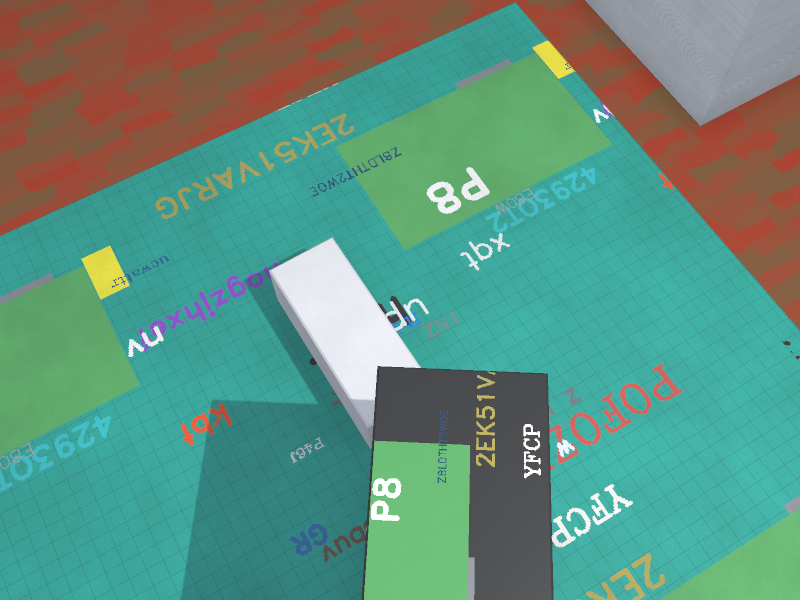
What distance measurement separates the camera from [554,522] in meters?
0.451

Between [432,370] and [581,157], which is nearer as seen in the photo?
[432,370]

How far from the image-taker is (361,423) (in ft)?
1.473

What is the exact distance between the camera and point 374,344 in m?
0.456

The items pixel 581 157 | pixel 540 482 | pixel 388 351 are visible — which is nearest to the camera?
pixel 540 482

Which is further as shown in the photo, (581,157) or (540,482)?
(581,157)

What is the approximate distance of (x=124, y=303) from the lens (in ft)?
1.677

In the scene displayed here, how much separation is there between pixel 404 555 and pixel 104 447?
249mm

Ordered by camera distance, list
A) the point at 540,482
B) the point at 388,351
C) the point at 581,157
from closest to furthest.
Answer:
the point at 540,482 → the point at 388,351 → the point at 581,157

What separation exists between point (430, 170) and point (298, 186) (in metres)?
0.083

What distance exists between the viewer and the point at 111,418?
0.480 metres

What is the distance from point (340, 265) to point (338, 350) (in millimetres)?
50

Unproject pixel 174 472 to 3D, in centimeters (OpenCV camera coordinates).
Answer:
(-12.0, 9.2, 46.6)

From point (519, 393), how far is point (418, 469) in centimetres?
4.5

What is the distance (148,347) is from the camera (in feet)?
1.635

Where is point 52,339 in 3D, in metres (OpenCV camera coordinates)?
(-0.199, 0.023, 0.501)

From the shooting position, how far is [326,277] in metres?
0.474

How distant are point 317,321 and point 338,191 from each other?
114 millimetres

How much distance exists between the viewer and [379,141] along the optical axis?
1.841 ft

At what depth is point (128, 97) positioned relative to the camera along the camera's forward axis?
146.3cm

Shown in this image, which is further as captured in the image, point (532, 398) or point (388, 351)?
point (388, 351)

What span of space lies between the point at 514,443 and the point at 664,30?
4.082 feet

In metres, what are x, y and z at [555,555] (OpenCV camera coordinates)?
(0.079, 0.130, 0.444)
